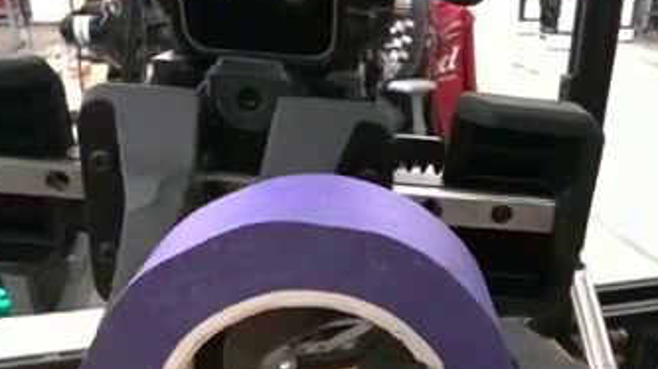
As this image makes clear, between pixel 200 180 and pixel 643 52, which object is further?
pixel 643 52

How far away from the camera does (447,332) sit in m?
0.082

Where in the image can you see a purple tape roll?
(301, 336)

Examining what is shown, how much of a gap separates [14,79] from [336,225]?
0.132 m

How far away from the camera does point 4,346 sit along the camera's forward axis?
0.702 meters

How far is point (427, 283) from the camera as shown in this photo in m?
0.082

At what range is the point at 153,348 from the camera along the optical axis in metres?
0.087

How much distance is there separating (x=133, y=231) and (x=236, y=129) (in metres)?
0.056

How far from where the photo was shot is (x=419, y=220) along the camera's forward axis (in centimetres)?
9.6

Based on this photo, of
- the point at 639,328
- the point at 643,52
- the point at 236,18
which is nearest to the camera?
the point at 236,18

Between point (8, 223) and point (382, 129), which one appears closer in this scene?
point (382, 129)

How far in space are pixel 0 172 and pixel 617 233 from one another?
9.621 ft

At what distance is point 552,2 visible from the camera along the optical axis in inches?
167.47

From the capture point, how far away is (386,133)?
0.537ft

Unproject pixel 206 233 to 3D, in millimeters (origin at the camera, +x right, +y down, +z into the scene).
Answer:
(-16, 7, 85)

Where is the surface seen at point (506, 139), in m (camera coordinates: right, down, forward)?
(0.050, -0.013, 0.177)

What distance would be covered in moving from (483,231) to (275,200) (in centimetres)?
11.0

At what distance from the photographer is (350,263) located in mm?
82
